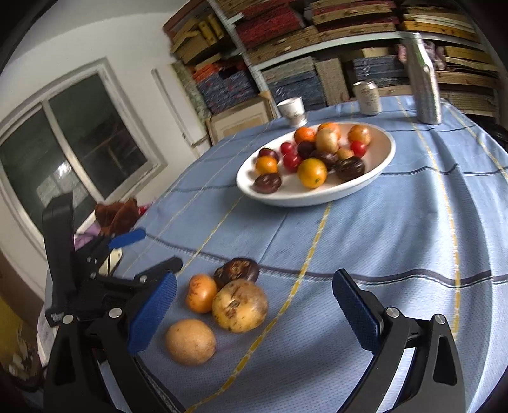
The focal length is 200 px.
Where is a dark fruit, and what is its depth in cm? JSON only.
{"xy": [237, 270], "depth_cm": 18.5}
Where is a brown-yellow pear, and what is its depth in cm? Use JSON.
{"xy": [240, 305], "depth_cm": 13.5}
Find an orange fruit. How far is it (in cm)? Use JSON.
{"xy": [200, 292], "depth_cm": 16.5}
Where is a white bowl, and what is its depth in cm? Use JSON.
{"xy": [383, 167], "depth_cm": 17.9}
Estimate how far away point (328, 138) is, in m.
0.25
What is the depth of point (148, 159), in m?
1.36
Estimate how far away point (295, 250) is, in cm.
20.0
